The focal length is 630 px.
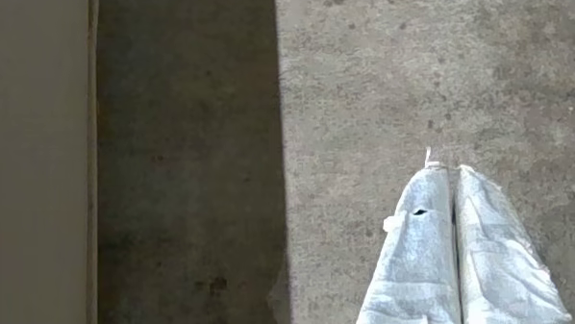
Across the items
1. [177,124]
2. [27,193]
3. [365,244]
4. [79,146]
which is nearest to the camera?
[27,193]

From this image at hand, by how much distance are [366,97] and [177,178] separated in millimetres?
214

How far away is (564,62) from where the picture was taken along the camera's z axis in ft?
2.143

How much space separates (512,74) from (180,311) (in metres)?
0.427

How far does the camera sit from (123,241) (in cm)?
66.0

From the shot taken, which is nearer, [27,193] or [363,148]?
[27,193]

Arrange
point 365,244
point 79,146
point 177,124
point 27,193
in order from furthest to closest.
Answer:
point 177,124
point 365,244
point 79,146
point 27,193

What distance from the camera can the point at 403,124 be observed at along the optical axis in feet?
2.160

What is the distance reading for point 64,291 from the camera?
1.413 feet

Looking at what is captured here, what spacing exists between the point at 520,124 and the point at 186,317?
0.400 m

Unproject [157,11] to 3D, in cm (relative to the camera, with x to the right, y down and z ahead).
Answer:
(-13.6, -16.0, 72.0)

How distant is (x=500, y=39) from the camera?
0.668m

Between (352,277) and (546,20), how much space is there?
1.161 feet

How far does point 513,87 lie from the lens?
2.144 ft

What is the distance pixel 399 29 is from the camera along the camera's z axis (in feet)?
2.246

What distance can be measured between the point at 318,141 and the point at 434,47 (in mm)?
163

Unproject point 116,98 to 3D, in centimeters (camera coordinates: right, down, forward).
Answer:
(-17.4, -6.4, 70.0)

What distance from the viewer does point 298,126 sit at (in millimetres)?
671

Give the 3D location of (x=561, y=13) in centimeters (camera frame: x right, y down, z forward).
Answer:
(30.2, -16.5, 66.7)

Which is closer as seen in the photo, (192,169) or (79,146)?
(79,146)

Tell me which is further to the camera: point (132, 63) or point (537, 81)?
point (132, 63)

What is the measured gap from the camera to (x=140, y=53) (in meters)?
0.710

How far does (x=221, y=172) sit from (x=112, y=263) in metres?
0.142
